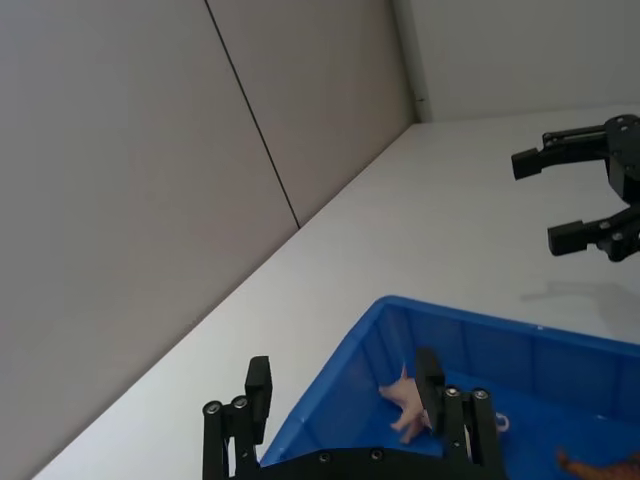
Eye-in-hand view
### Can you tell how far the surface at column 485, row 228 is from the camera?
0.484 m

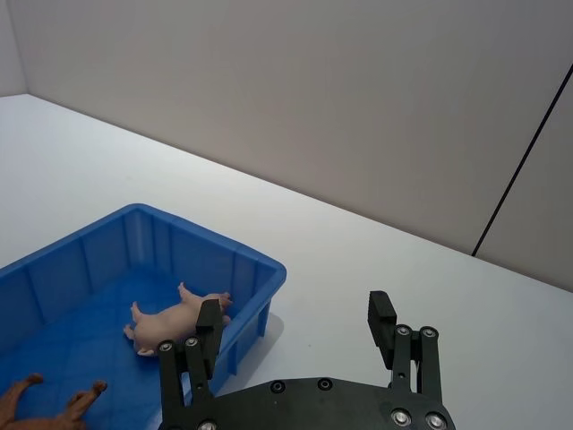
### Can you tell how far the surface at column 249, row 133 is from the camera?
0.589 m

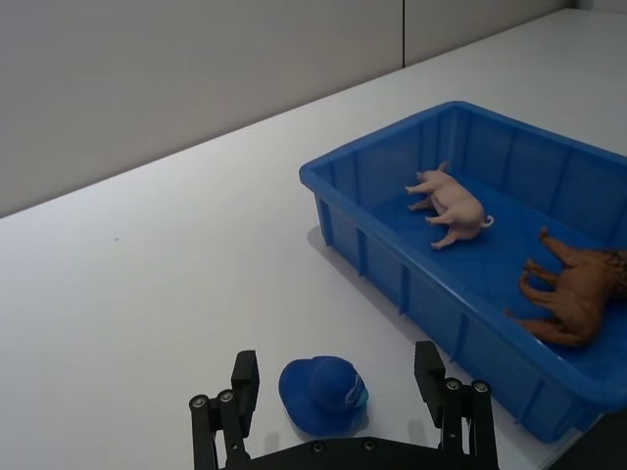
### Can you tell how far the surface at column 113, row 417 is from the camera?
0.233 m

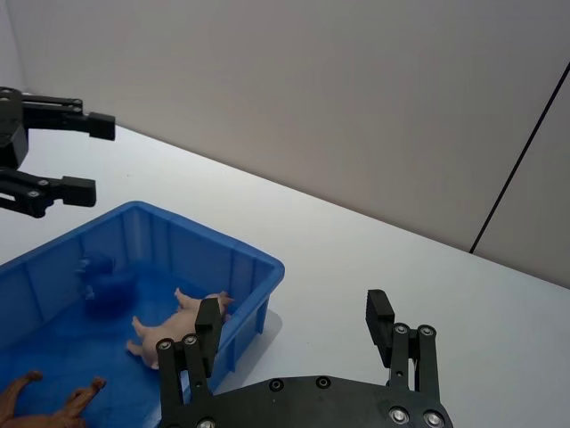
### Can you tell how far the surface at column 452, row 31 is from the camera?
0.401 m

